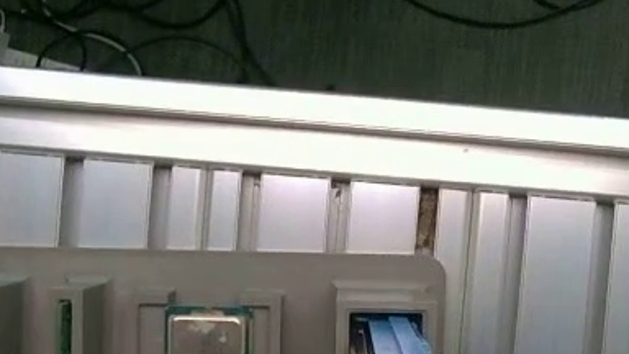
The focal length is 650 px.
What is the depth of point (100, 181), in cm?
28.8
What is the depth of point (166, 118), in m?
0.289
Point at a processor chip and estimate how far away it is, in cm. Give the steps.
Pixel: (207, 340)
Edge pixels: (166, 350), (248, 350)
Size in the image = 248 - 166 = 82 px
Real size ≈ 3.4 cm
Depth = focal length * real size / size in the image = 650 * 3.4 / 82 = 27.0 cm
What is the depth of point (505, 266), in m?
0.292
